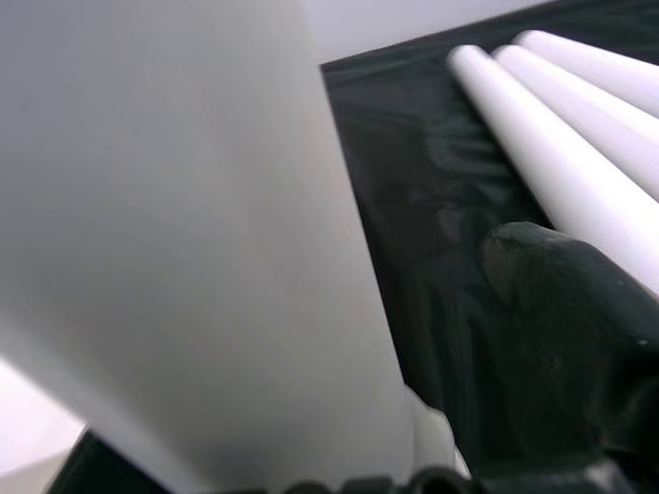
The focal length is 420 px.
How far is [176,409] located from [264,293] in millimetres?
30

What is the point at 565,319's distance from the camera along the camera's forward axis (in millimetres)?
69

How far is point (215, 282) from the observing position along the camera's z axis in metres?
0.065

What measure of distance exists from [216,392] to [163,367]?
0.015m

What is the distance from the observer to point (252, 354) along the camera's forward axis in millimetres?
70

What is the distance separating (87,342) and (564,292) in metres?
0.075

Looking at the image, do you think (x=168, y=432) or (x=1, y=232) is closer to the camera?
(x=1, y=232)

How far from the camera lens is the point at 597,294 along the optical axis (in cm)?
6.7

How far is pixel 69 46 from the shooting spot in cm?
4.6

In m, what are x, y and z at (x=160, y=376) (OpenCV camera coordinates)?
(-0.026, 0.020, 0.064)

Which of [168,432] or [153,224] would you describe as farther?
[168,432]

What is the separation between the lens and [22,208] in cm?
5.1

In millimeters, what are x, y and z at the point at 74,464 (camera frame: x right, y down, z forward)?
(-39, 34, 64)

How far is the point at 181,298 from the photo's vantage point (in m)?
0.062

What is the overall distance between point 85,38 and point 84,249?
25 millimetres

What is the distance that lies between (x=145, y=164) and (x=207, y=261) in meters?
0.017

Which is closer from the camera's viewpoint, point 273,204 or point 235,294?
point 235,294

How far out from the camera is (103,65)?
1.92 inches

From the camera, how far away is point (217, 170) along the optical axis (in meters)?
0.062

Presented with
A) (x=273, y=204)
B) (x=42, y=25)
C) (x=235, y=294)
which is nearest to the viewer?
(x=42, y=25)

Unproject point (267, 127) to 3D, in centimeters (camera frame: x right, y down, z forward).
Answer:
(-1.5, -2.7, 9.8)

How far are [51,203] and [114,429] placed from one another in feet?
0.144

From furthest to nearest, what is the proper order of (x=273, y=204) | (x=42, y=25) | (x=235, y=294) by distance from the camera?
(x=273, y=204)
(x=235, y=294)
(x=42, y=25)
